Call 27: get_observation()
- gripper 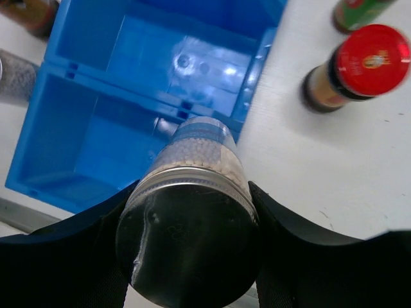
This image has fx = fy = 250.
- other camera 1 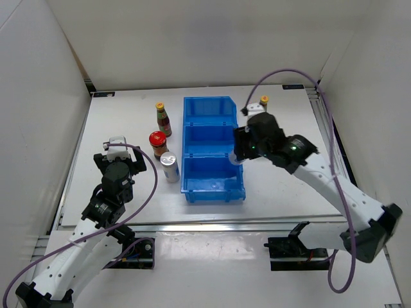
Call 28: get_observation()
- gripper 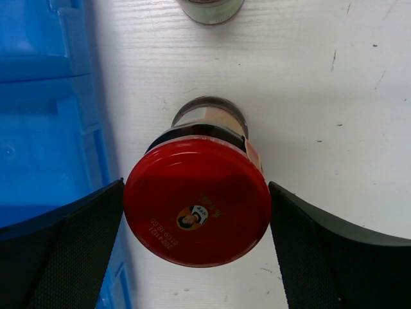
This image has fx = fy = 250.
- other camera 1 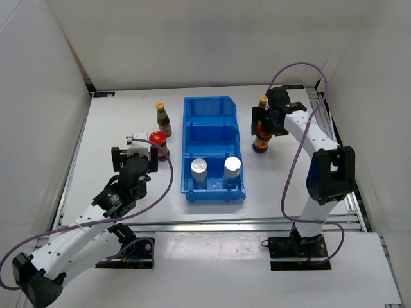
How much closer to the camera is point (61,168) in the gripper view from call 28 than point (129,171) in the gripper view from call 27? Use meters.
0.131 m

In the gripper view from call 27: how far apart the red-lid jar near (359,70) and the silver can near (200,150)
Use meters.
~0.200 m

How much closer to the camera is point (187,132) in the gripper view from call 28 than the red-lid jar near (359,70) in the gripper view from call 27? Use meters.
0.113 m

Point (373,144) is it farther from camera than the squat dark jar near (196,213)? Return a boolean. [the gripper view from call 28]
True

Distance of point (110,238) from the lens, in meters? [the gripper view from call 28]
~0.127 m

